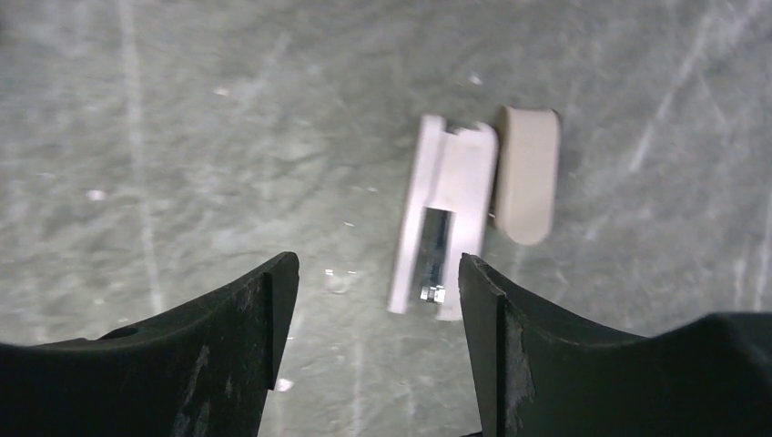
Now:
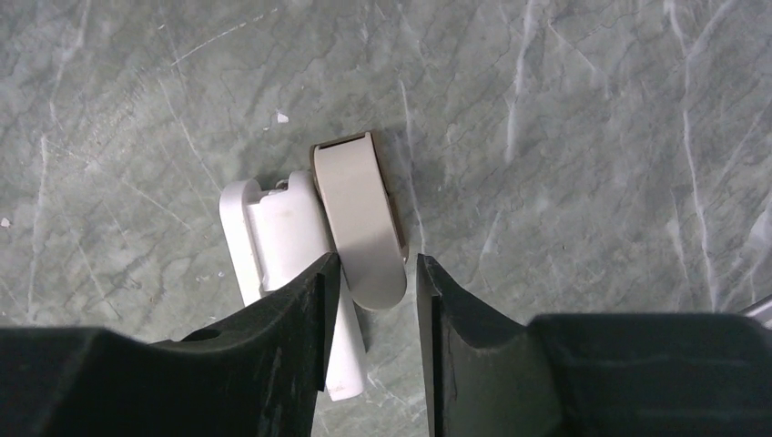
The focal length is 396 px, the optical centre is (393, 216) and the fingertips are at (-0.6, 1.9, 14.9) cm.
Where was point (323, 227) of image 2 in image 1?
[493, 167]
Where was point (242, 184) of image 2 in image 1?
[439, 117]
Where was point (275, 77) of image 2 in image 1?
[484, 47]
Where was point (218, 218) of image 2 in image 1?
[391, 141]
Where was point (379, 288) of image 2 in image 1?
[529, 227]
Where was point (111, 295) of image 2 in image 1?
[275, 178]
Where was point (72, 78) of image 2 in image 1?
out of view
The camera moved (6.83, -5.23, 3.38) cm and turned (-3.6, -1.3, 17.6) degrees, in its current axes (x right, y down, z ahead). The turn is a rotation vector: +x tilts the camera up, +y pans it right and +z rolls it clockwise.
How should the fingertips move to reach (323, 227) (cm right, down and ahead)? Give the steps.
Same point in image 1: (493, 167)
Lens distortion: small
Corrected for the turn = (493, 167) rotated by (3.6, 1.3, -17.6) degrees = (480, 112)
Shift in x = 480 − 323 = 157 px
Pixels from centre = 480 − 393 = 87 px
Depth = (focal length × move right − pixels from centre × move ahead) / shift = (396 × 6.83 − 87 × 3.38) / 157 = (2704.68 − 294.06) / 157 = 2410.62 / 157 = 15.4 cm
Right of the camera = (x − centre x) × depth / focal length = (323 − 393) × 15.4 / 396 = -2.7 cm
Down from the camera = (y − centre y) × depth / focal length = (227 − 216) × 15.4 / 396 = 0.4 cm
Offset = (right, down, depth) − fingertips = (-2.7, 0.4, 15.4) − (-0.6, 1.9, 14.9) = (-2.1, -1.5, 0.5) cm
Would the fingertips close on that exact spot? maybe
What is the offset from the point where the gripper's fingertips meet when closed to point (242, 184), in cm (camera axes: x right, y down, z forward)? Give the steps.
Same point in image 1: (439, 117)
Lens distortion: small
Corrected for the turn = (439, 117) rotated by (3.6, 1.3, -17.6) degrees = (412, 79)
Shift in x = 412 − 242 = 170 px
Pixels from centre = 412 − 393 = 19 px
Depth = (focal length × move right − pixels from centre × move ahead) / shift = (396 × 6.83 − 19 × 3.38) / 170 = (2704.68 − 64.22) / 170 = 2640.46 / 170 = 15.5 cm
Right of the camera = (x − centre x) × depth / focal length = (242 − 393) × 15.5 / 396 = -5.9 cm
Down from the camera = (y − centre y) × depth / focal length = (184 − 216) × 15.5 / 396 = -1.3 cm
Offset = (right, down, depth) − fingertips = (-5.9, -1.3, 15.5) − (-0.6, 1.9, 14.9) = (-5.3, -3.2, 0.6) cm
Would the fingertips close on that exact spot? no
